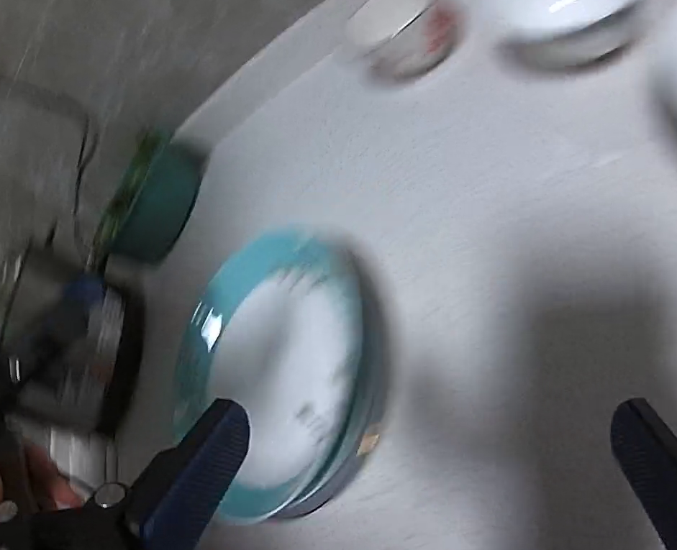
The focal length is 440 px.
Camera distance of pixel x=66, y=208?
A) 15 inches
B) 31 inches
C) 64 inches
B
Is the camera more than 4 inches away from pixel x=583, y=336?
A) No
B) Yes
B
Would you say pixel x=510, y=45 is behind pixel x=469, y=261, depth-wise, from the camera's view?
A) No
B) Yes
B
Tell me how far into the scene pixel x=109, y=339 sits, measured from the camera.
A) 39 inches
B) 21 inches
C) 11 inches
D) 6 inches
B
